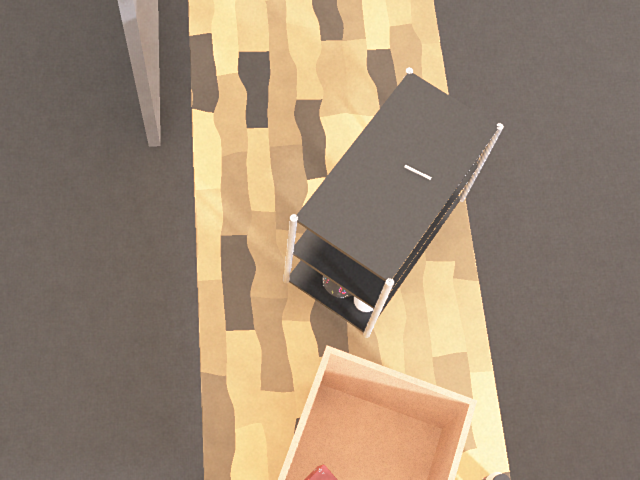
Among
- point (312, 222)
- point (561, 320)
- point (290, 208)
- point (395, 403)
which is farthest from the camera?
point (561, 320)

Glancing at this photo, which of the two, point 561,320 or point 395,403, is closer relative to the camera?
point 395,403

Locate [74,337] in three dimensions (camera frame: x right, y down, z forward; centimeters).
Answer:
(-65.6, 26.0, 234.1)

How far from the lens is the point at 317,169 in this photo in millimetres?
1809

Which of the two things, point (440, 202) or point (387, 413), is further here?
point (387, 413)

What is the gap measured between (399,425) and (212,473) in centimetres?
35.1

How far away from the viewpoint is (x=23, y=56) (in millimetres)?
2659

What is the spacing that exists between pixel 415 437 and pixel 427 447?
0.092 ft

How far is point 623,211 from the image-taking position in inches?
102.94

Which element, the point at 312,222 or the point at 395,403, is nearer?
the point at 312,222

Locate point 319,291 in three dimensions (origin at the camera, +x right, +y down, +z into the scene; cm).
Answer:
(-0.1, 10.0, 169.8)

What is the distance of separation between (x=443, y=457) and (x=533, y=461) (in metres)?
0.917

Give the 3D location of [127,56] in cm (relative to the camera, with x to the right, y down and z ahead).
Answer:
(-59.0, -56.3, 268.8)

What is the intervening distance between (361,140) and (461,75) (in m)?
1.355

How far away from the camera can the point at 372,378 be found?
1482 millimetres

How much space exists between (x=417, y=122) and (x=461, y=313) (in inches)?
16.18

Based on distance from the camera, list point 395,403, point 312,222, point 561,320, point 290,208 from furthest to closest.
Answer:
point 561,320
point 290,208
point 395,403
point 312,222

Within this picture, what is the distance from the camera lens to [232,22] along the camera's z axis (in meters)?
1.932

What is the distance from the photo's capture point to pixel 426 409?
1539 mm

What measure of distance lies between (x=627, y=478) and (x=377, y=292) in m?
1.169

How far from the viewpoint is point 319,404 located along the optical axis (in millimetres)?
1620

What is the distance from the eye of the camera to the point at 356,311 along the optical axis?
5.539 ft

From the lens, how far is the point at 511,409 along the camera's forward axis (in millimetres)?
2358
